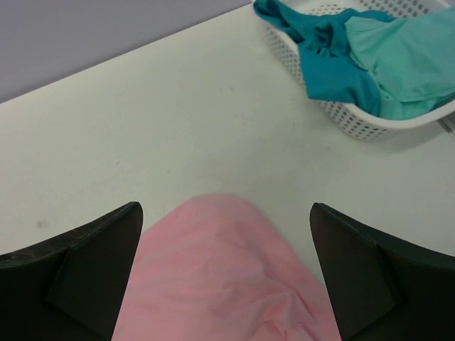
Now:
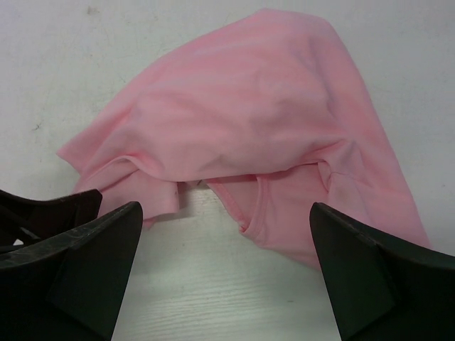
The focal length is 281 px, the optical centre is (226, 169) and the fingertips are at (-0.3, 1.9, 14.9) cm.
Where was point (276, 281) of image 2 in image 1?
out of view
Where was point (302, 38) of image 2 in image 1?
[231, 225]
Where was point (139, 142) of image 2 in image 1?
out of view
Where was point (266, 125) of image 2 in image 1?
[224, 307]
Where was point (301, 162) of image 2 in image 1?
[259, 322]
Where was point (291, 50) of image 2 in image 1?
[225, 238]
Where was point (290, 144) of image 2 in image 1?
[246, 314]
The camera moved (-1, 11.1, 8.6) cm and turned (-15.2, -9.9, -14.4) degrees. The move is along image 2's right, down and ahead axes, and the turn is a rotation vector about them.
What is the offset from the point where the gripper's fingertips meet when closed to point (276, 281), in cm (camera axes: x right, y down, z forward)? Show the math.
Match in image 1: out of view, so can't triangulate
Depth ~ 27.7 cm
Right of the camera = (x - centre x) * depth / focal length = (276 - 226) * 27.7 / 281 = 4.9 cm
Down from the camera = (y - centre y) * depth / focal length = (281 - 169) * 27.7 / 281 = 11.0 cm
From the fingertips = (right, down, depth) - fingertips = (4.9, 11.0, 27.7) - (-0.3, 1.9, 14.9) = (5.2, 9.1, 12.8) cm
If I closed now, would that point be between the fingertips? no
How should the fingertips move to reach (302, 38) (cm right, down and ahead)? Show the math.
Match in image 1: (231, 225)
Lens distortion: small
With the camera's turn undone = (231, 225) rotated by (15.2, 9.9, 14.4) degrees = (275, 156)
Shift in y = 156 - 38 = 118 px
Pixels from centre = 156 - 169 = -13 px
Depth = (focal length * move down - pixels from centre * move ahead) / shift = (281 * 11.1 - (-13) * 8.6) / 118 = (3119.1 - (-111.8)) / 118 = 3230.9 / 118 = 27.4 cm
Right of the camera ~ 7.5 cm
Down from the camera ~ -12.9 cm
From the fingertips = (right, down, depth) - fingertips = (7.5, -12.9, 27.4) - (-0.3, 1.9, 14.9) = (7.8, -14.8, 12.5) cm
If I closed now, would that point be between the fingertips? no
